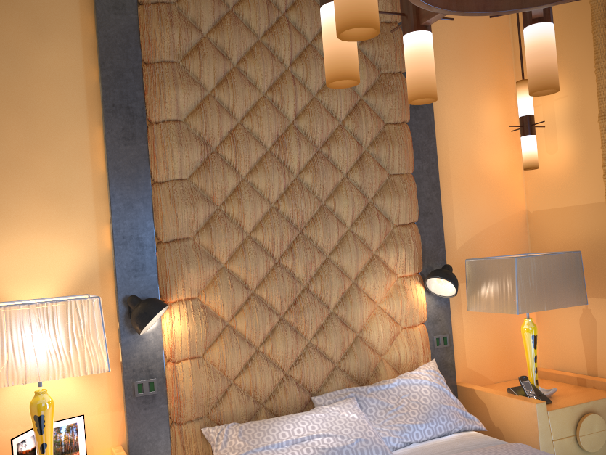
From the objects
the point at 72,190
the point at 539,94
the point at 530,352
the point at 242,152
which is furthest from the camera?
the point at 530,352

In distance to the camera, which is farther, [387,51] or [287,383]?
[387,51]

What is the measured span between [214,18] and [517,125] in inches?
81.7

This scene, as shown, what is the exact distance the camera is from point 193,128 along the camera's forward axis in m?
3.24

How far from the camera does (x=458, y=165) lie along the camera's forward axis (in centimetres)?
396

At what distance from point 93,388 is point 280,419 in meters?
0.89

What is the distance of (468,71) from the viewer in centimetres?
404

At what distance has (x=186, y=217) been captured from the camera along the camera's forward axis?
10.3ft

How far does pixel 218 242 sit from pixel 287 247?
0.39 metres

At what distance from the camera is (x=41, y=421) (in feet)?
8.34

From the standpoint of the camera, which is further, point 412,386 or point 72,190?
point 412,386

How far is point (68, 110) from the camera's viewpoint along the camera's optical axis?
3.07 metres

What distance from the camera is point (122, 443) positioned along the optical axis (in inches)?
120

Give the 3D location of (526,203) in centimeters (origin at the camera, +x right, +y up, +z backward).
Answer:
(145, 15, -415)

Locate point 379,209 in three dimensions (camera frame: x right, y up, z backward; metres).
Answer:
(0.44, 0.10, -3.64)

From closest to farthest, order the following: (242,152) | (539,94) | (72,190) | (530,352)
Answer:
(539,94), (72,190), (242,152), (530,352)

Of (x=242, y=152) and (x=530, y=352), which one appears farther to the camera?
(x=530, y=352)

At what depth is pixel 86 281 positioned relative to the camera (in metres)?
3.05

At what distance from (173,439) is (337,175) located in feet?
5.23

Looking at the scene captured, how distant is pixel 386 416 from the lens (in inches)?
128

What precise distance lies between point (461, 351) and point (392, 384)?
2.25 ft

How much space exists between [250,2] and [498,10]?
1.90 metres

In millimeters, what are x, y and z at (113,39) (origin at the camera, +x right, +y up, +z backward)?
(-909, 901, -3129)
